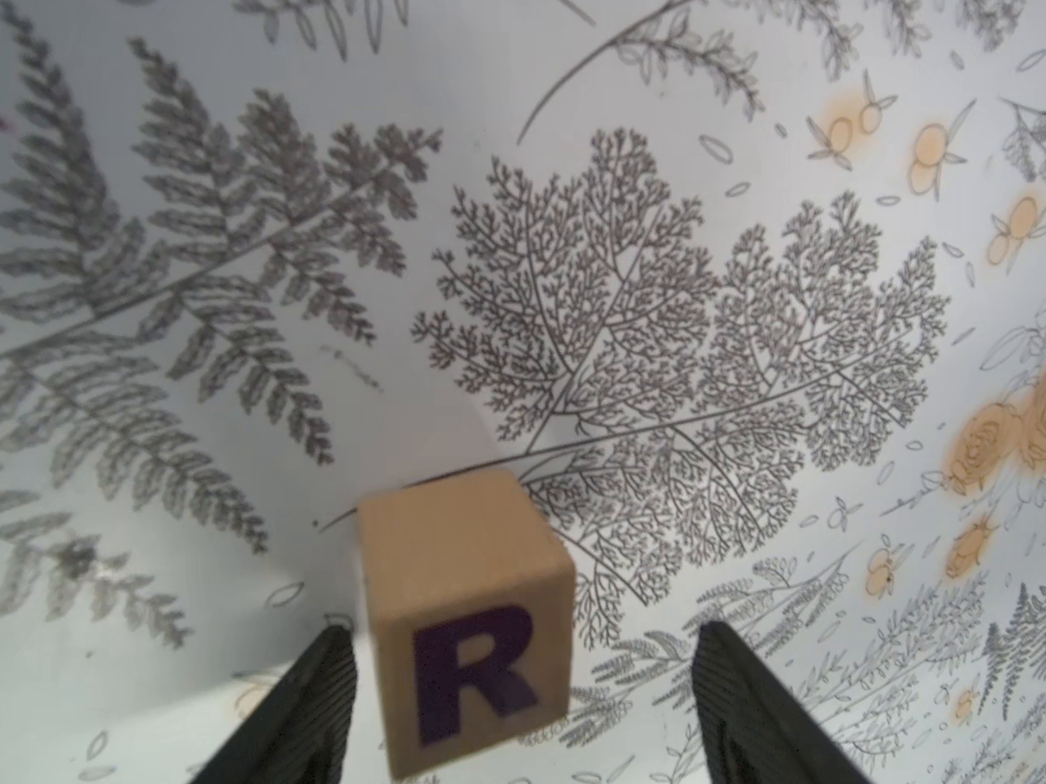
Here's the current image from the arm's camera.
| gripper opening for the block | 29mm. |
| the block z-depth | 80mm. |
